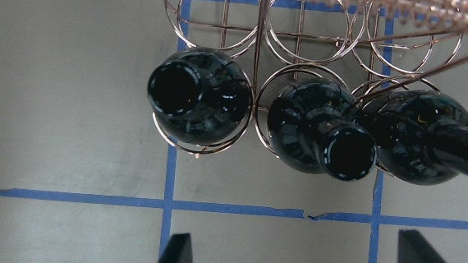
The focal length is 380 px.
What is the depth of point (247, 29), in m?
0.433
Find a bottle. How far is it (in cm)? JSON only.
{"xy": [199, 95], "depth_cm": 18.1}
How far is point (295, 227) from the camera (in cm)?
43.3
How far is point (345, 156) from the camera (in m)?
0.186
